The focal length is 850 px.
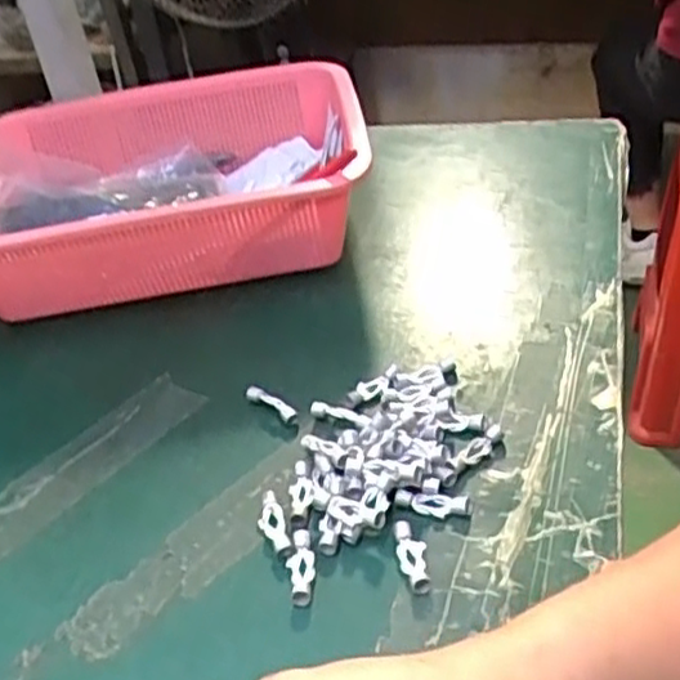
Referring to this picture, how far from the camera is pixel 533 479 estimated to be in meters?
0.421

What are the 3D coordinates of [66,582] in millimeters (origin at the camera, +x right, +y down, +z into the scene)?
(-132, 118, 412)

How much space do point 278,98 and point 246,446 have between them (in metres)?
0.326

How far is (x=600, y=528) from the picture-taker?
15.41 inches

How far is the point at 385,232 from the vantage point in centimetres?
62.5

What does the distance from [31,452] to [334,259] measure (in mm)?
229

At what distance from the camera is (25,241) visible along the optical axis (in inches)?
20.86

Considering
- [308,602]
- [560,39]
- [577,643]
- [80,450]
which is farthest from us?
[560,39]

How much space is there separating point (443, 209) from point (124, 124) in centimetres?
26.6

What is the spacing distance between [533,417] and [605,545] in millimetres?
89

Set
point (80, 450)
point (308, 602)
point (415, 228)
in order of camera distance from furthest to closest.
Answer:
point (415, 228), point (80, 450), point (308, 602)

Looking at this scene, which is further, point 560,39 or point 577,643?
point 560,39

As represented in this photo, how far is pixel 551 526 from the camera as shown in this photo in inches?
15.60

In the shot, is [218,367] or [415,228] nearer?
[218,367]

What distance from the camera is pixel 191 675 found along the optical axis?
1.191ft

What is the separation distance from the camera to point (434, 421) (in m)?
0.452

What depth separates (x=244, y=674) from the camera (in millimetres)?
360

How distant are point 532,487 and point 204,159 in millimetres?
398

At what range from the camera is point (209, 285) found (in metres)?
0.576

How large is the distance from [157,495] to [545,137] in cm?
44.3

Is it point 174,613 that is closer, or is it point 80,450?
point 174,613

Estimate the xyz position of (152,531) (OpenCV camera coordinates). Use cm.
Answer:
(-9.4, 9.7, 42.9)

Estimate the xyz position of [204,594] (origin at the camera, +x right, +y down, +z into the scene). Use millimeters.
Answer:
(-63, 119, 395)
